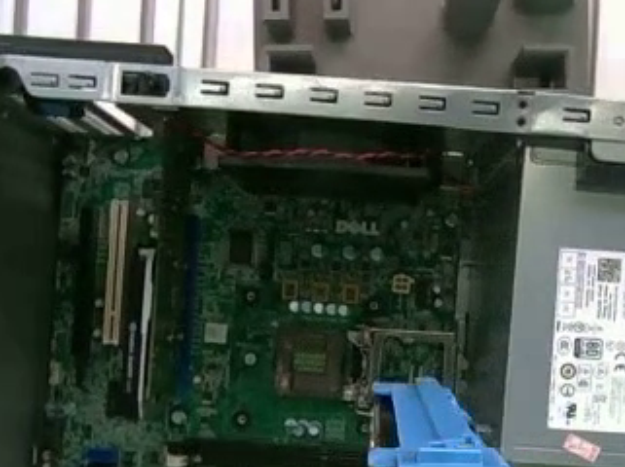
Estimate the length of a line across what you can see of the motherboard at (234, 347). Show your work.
Real size ~ 24.6 cm
Edges: (53, 333), (461, 366)
Size in pixels = sqrt((461 - 53)**2 + (366 - 333)**2) = 409 px
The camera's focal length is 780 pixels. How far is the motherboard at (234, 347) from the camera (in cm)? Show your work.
Depth = focal length * real size / size in pixels = 780 * 24.6 / 409 = 46.9 cm
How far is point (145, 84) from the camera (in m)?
0.31
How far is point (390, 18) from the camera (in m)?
0.48
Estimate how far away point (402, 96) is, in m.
0.31
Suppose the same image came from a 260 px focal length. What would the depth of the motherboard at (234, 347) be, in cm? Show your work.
Depth = focal length * real size / size in pixels = 260 * 24.6 / 409 = 15.6 cm
